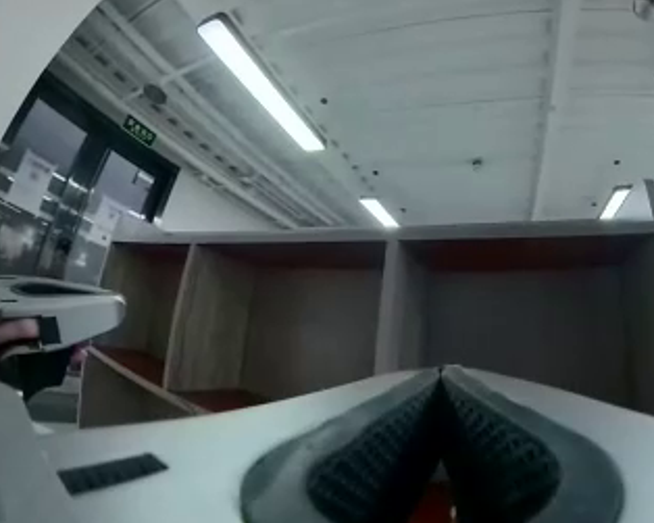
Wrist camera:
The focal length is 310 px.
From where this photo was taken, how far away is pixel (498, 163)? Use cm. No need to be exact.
around 263 centimetres

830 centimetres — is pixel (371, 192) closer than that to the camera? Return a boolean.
true

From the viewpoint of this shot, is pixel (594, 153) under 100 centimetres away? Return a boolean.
false

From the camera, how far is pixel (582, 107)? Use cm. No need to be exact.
around 162 centimetres

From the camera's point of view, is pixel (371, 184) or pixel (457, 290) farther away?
pixel (371, 184)

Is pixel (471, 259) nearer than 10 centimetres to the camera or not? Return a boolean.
false

